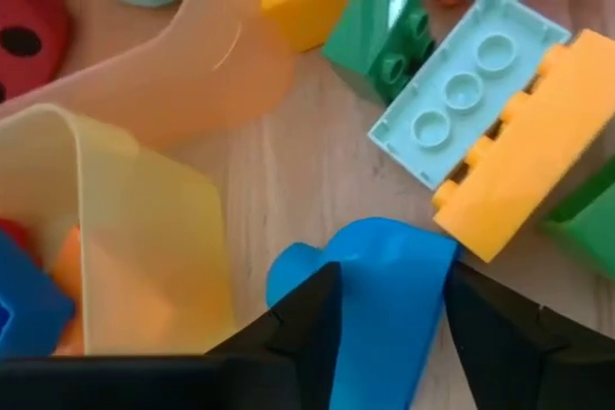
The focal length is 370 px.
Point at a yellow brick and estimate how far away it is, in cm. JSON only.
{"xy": [592, 72], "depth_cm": 9.2}
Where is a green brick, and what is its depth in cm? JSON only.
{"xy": [379, 46], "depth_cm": 11.6}
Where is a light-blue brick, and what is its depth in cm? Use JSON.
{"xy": [481, 67], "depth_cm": 11.5}
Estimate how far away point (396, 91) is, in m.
0.129
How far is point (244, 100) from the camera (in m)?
0.159
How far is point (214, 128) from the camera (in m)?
0.163
